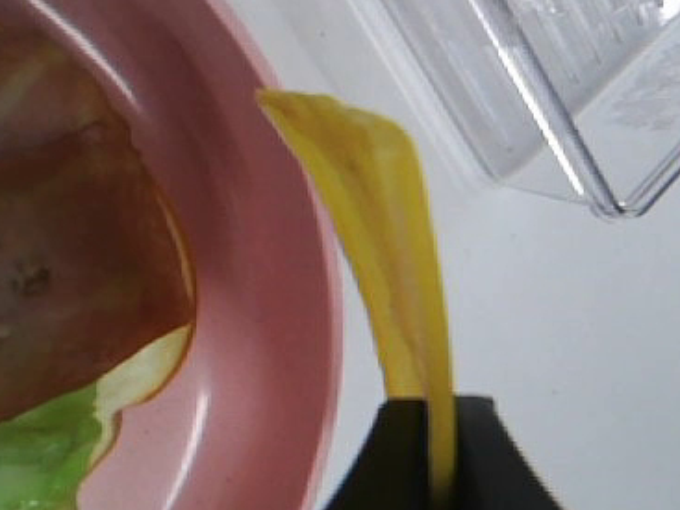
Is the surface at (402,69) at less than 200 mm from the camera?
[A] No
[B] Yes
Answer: [A] No
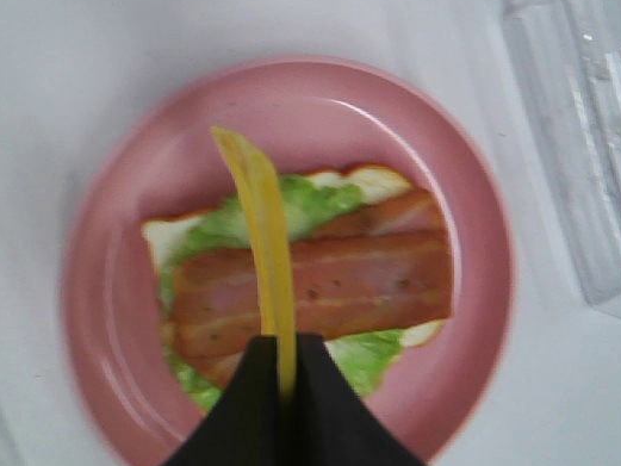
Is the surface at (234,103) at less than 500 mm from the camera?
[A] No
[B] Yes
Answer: [B] Yes
